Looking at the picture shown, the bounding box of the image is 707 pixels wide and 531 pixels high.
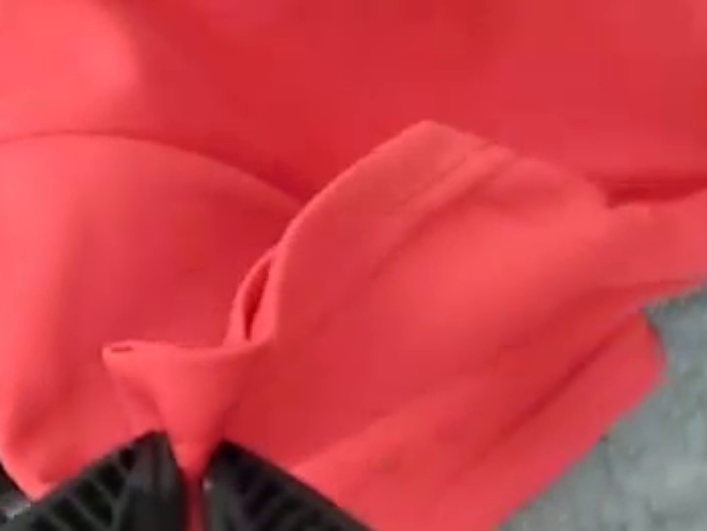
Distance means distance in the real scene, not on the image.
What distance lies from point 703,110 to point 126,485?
0.486ft

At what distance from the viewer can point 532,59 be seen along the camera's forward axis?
19.8cm

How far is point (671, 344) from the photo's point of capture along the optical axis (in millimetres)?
243

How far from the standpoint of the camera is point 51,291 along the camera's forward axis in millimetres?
165

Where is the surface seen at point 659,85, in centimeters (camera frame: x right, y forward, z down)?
(6.3, 20.2, -3.7)

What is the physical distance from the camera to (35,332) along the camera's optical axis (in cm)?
16.3

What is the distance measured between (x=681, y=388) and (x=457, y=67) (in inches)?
4.28

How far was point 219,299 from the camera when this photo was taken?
6.90 inches

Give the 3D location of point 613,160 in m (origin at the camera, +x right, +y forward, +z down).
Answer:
(0.054, 0.201, -0.022)

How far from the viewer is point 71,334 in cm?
16.5

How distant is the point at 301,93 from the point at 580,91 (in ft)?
0.192

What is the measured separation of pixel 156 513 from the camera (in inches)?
4.61

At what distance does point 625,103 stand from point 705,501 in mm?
117

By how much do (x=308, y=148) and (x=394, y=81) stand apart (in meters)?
0.023

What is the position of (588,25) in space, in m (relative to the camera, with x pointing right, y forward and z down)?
(0.048, 0.199, -0.049)

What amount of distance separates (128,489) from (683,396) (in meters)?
0.175

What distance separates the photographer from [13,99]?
0.163 metres

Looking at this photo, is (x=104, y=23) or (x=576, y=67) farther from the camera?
(x=576, y=67)

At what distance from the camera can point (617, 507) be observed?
25.3 centimetres
